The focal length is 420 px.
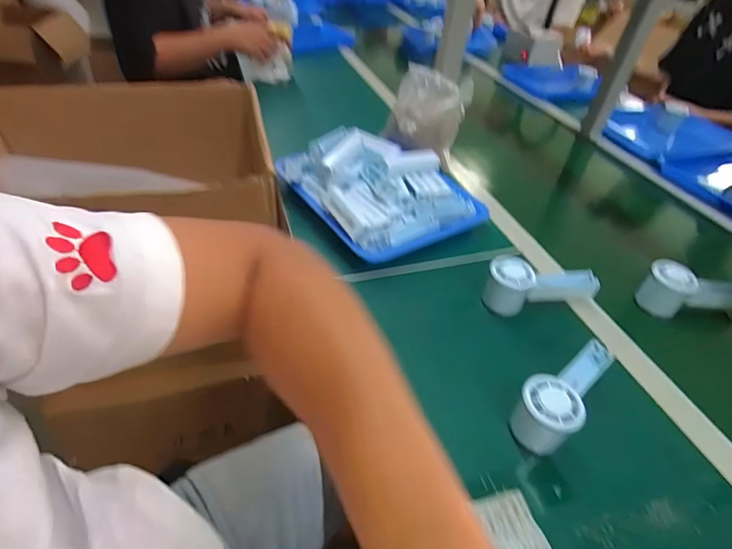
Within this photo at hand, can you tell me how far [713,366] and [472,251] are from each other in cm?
92.0

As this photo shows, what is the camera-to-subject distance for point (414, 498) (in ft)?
0.629

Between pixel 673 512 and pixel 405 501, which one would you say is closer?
pixel 405 501

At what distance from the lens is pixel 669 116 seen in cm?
114.5

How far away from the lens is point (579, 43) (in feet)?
5.237

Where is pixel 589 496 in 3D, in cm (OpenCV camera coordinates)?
(21.5, 21.3, 40.3)

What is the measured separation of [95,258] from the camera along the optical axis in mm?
208

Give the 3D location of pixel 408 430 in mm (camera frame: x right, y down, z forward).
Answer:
(22, 80, 215)

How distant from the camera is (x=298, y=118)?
136.0 cm

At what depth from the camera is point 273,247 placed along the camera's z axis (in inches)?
10.99

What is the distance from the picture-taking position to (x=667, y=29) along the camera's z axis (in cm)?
219.1

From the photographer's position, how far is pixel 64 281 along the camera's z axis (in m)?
0.194

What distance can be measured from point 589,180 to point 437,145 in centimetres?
117.1

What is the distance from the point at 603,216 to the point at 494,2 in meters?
1.111

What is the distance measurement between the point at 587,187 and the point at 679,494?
156.8 centimetres

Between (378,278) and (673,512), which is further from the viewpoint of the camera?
(378,278)

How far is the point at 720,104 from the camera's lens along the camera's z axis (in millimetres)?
1439

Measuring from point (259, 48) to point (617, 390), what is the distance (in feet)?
3.863

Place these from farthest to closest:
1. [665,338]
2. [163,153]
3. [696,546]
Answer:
[665,338], [163,153], [696,546]

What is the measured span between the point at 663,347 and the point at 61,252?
142.6 centimetres

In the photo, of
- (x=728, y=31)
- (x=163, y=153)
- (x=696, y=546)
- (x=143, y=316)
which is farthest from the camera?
(x=728, y=31)

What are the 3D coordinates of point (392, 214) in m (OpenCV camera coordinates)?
(0.040, -0.091, 0.645)

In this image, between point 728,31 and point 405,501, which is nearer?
point 405,501
